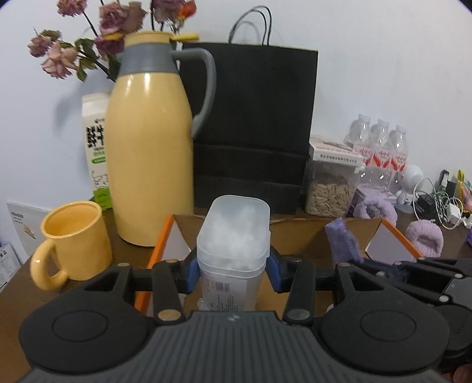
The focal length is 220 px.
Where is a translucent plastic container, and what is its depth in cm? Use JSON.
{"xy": [233, 236], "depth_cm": 12.5}
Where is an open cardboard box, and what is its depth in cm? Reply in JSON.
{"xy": [177, 236], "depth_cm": 26.8}
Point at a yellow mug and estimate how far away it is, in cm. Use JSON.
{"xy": [74, 239], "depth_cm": 20.6}
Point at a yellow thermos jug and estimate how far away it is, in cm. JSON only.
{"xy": [150, 153], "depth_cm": 26.3}
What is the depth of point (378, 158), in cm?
44.8
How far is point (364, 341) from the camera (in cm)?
4.2
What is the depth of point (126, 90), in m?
0.235
